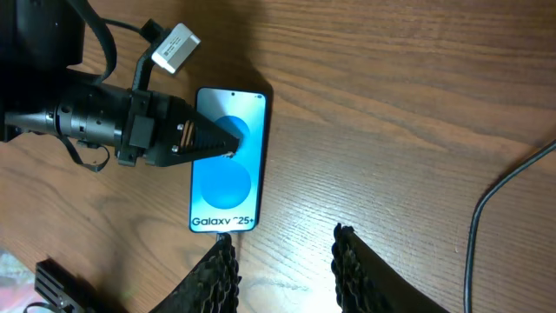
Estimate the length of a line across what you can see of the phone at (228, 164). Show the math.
Physical size ≈ 15.7 cm
Endpoints: (225, 231), (233, 91)
Size in pixels = sqrt((233 - 225)^2 + (231 - 91)^2) = 140 px
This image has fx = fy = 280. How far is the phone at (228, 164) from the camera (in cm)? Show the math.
Distance = focal length * physical size / size in pixels = 280 * 15.7 / 140 = 31.4 cm
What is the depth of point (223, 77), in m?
0.339
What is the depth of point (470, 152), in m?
0.232
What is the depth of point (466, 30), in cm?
22.8
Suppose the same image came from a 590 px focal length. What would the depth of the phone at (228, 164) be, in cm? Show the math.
Distance = focal length * physical size / size in pixels = 590 * 15.7 / 140 = 66.2 cm
